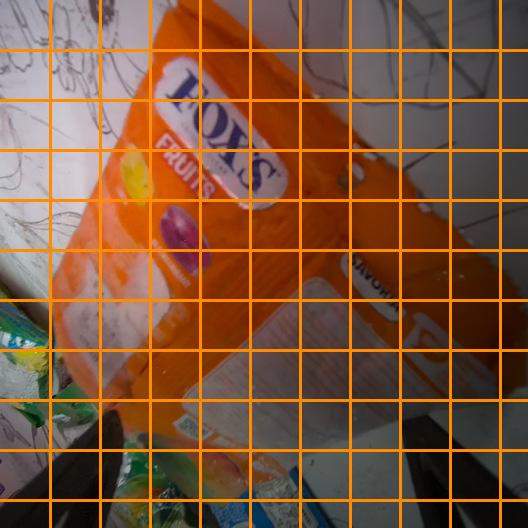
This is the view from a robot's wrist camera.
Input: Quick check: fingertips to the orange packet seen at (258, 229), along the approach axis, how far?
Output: 8 mm.
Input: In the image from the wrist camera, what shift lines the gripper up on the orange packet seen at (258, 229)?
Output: Right by 1 mm and up by 60 mm.
